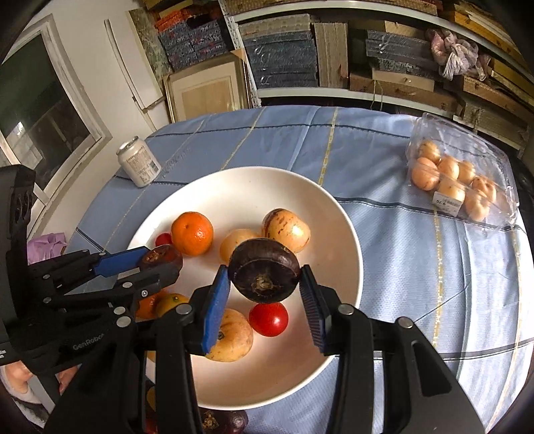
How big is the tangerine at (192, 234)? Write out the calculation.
Physical size ≈ 4.6 cm
Opposite edges: (192, 211), (192, 256)
Size in the image = 256 - 211 = 45 px
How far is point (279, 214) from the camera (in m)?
0.173
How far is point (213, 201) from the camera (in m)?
0.256
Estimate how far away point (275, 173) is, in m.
0.232
